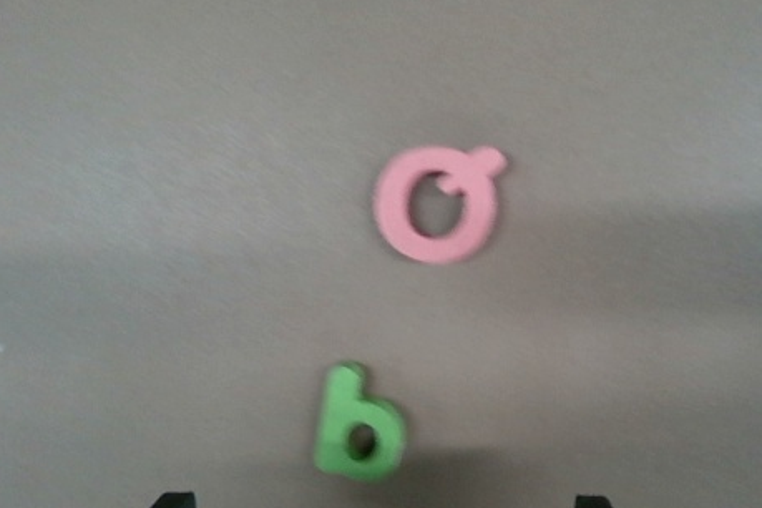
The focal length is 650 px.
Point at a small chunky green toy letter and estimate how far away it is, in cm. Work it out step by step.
Pixel: (362, 429)
Opposite edges: (321, 415), (403, 429)
Apparent span = √((403 - 321)² + (429 - 415)²) = 83 px
Actual span ≈ 2.5 cm
Distance from the camera = focal length · actual span / apparent span = 650 · 2.5 / 83 = 19.6 cm
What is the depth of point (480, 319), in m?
0.190
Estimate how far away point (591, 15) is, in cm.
17.9
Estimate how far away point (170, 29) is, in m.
0.191
